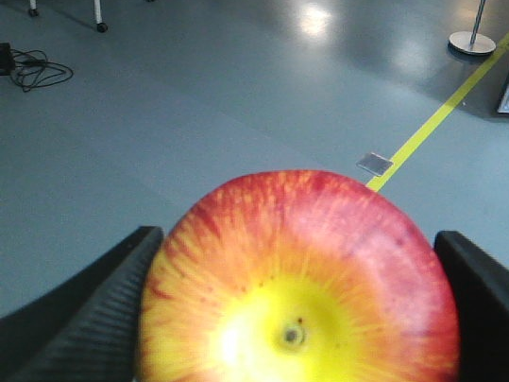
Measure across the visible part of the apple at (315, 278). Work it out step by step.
True size ≈ 6.2 cm
Edge pixels: (146, 278), (446, 278)
Size in pixels = 446 - 146 = 300 px
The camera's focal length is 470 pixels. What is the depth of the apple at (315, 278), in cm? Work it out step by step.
Depth = focal length × true size / size in pixels = 470 × 6.2 / 300 = 9.7 cm
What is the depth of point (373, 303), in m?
0.09
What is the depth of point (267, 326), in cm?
9.2
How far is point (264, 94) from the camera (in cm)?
231.3
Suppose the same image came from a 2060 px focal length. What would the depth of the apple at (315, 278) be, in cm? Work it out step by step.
Depth = focal length × true size / size in pixels = 2060 × 6.2 / 300 = 42.6 cm
